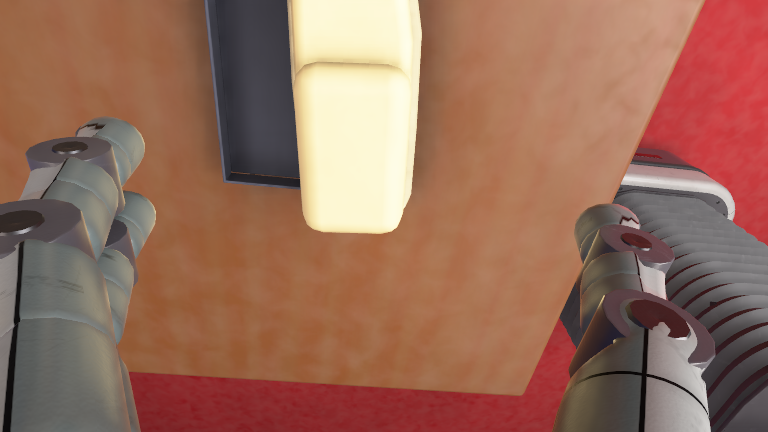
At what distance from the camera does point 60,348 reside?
0.048 meters

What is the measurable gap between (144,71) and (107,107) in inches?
2.09

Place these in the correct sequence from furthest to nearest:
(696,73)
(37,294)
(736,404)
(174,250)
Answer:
(696,73) → (736,404) → (174,250) → (37,294)

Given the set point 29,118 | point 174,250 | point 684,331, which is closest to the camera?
point 684,331

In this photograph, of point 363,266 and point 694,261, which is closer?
point 363,266

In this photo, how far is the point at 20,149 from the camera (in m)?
0.393

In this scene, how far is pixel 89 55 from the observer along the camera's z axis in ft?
1.144

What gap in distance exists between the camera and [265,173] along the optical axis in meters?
0.404

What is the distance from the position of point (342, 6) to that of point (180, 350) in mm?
487

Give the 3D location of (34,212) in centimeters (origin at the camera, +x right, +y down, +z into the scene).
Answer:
(-5.9, -0.1, 6.9)

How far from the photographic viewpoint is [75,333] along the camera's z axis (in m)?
0.051

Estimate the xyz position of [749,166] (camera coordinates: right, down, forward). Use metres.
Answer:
(1.147, -0.155, 1.290)

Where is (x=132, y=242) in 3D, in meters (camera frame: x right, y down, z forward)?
(-0.069, 0.007, 0.113)

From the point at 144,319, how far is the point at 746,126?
1597mm

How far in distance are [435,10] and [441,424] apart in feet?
6.779

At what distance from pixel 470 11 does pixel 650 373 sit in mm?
329

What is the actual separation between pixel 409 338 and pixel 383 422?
168.8 cm

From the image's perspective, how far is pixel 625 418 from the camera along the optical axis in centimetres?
6.0

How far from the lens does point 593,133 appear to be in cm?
38.9

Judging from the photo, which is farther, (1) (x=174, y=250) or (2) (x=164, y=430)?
(2) (x=164, y=430)

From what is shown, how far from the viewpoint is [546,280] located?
1.588 feet

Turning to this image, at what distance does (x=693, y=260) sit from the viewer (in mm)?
806

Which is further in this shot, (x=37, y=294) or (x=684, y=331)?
(x=684, y=331)
